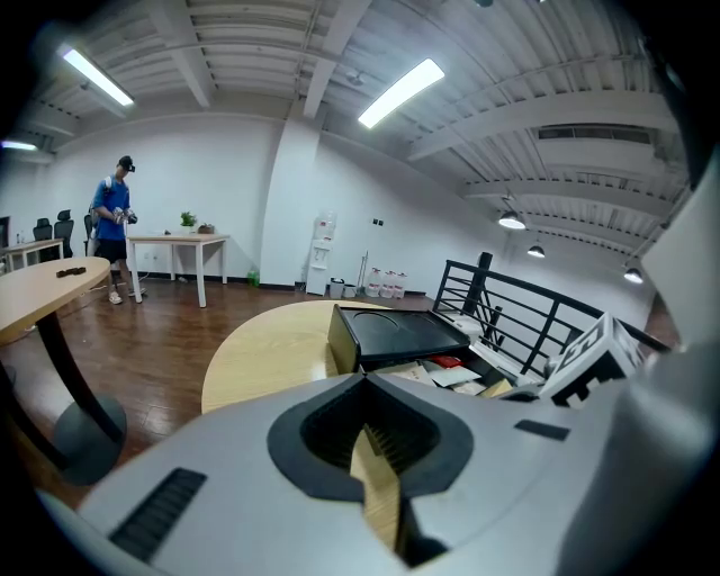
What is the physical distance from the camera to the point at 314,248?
2.387 meters

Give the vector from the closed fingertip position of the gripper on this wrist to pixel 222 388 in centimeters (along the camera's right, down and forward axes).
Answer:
(-19.8, 8.2, 6.2)

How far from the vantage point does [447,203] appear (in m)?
3.314

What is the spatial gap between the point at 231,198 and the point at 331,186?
1519 mm

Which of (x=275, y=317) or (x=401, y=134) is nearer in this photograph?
(x=275, y=317)

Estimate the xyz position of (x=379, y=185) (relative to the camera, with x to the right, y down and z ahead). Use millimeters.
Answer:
(301, -1828, 2704)

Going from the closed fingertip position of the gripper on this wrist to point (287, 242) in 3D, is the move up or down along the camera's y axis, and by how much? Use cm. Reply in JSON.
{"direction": "up", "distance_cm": 72.5}

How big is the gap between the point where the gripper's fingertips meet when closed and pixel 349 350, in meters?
0.124

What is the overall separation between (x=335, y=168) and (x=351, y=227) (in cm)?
100.7

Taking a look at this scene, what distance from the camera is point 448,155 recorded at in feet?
8.217

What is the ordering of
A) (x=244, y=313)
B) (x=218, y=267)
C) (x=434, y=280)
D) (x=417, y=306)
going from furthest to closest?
(x=434, y=280) > (x=417, y=306) > (x=218, y=267) > (x=244, y=313)

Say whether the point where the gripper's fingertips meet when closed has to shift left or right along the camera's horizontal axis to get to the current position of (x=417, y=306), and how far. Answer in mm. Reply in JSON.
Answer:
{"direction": "right", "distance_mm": 1036}

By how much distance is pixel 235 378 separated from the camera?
19.6 centimetres

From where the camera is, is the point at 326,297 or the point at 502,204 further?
the point at 502,204

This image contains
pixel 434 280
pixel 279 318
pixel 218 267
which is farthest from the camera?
pixel 434 280

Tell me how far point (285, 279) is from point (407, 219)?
2471mm

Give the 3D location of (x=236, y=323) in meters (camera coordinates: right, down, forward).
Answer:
(-1.237, 0.340, 1.438)

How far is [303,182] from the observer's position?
6.881ft

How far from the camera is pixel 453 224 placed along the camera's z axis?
11.636ft

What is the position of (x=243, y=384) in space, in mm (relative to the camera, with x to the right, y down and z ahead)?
(-167, 134, 192)

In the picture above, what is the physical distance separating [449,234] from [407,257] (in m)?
1.263

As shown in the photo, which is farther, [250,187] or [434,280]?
[434,280]

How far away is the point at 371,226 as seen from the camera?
2.900 metres

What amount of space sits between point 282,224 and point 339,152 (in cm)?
148.2

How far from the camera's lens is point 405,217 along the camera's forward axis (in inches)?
121.53

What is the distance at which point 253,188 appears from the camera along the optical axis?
2007 mm

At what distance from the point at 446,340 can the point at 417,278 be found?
3506 mm
